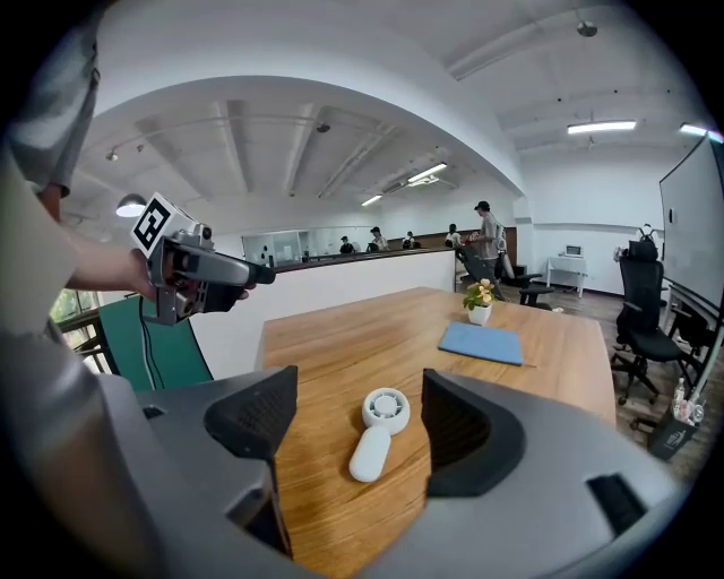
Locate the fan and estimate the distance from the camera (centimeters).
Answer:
(379, 430), 19.5 centimeters

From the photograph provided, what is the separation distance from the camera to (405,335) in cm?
52.6

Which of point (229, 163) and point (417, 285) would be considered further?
point (229, 163)

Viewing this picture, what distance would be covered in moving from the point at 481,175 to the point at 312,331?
565.1 cm

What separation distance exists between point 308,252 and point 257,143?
148.37 inches

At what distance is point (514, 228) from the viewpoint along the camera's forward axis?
3.31m

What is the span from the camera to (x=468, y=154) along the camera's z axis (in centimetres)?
161.8

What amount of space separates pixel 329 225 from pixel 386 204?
2.29 m

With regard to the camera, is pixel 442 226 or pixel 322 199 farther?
pixel 322 199

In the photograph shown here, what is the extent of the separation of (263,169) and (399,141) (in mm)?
3685

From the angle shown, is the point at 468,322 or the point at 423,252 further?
the point at 423,252

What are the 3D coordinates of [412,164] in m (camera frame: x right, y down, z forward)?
(1.356, -3.340, 4.012)

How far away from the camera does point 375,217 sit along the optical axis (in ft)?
20.44

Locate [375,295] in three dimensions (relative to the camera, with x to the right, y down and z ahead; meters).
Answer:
(0.073, 0.054, 1.004)

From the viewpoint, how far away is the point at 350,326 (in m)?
0.63

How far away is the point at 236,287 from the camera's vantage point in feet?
0.69

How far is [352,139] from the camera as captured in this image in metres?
3.11

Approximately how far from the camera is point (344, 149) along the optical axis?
11.447ft
